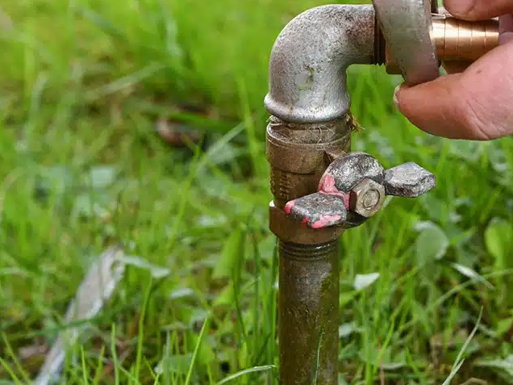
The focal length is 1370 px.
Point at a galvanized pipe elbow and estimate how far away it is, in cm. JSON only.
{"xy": [319, 62], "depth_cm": 49.9}
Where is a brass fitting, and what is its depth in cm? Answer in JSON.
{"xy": [302, 172], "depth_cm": 51.2}
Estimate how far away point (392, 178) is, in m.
0.503
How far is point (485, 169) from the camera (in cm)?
70.4
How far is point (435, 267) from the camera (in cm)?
65.7
